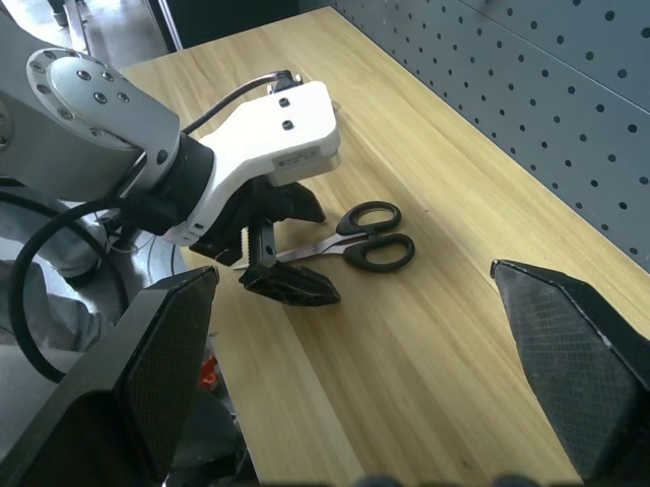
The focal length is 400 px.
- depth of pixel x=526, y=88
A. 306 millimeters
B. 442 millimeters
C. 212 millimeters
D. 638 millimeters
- A
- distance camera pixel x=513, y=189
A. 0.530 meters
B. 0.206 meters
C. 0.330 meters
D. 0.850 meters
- C
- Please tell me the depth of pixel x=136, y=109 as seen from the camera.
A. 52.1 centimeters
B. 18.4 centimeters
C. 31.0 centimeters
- B
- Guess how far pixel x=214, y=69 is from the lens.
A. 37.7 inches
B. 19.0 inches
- B
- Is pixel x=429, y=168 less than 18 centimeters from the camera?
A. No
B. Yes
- A
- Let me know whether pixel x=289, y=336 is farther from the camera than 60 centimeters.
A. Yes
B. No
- B
